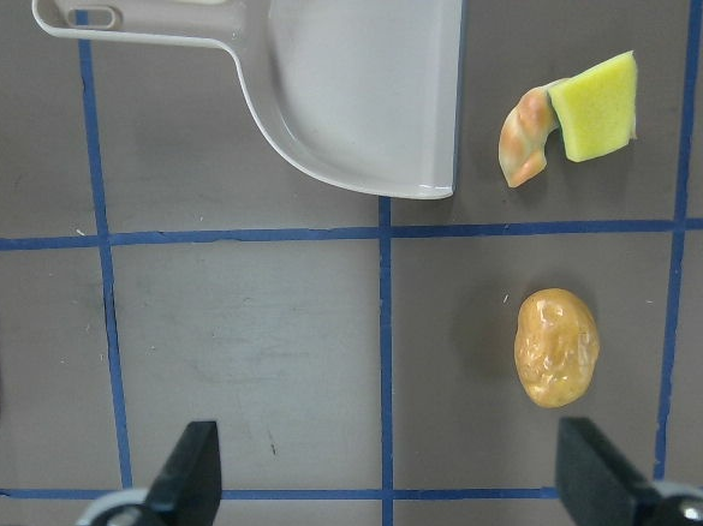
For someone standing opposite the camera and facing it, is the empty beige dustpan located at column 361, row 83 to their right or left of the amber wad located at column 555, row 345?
right
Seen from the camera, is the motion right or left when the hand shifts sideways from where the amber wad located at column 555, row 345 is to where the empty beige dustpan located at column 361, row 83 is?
left
